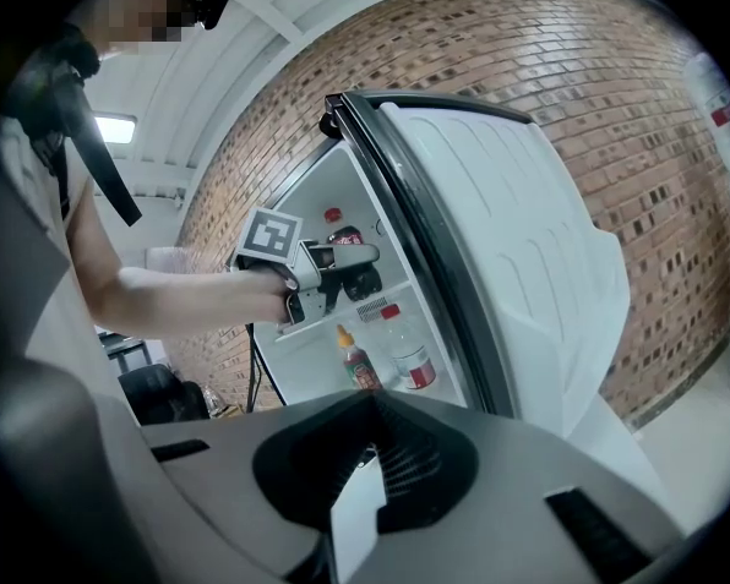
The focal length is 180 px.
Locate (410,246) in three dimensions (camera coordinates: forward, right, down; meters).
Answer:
(0.144, 0.037, -0.037)

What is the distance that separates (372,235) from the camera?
0.424 m

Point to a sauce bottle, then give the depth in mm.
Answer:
(358,360), 364 mm

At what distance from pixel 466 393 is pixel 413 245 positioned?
14.4 centimetres

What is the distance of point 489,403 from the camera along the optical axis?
5.08 inches

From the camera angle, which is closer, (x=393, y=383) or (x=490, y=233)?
(x=490, y=233)

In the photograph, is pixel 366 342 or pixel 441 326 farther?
pixel 366 342

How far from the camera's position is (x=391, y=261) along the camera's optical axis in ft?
1.351

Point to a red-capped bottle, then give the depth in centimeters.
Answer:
(412, 350), 29.5 centimeters

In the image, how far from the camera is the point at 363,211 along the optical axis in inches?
14.97

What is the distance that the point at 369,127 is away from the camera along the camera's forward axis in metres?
0.137

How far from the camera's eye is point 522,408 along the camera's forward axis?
0.427 ft

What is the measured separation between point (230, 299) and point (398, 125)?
0.247 meters

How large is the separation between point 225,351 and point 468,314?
1687mm

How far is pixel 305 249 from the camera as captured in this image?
8.68 inches

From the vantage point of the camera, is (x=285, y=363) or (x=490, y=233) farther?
(x=285, y=363)

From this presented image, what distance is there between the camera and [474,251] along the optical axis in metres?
0.141

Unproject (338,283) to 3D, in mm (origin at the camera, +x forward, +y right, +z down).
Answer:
(293, -42, -14)

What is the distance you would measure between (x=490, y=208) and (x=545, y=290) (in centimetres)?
9.3

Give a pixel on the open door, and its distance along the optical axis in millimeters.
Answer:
[511,265], 142 millimeters
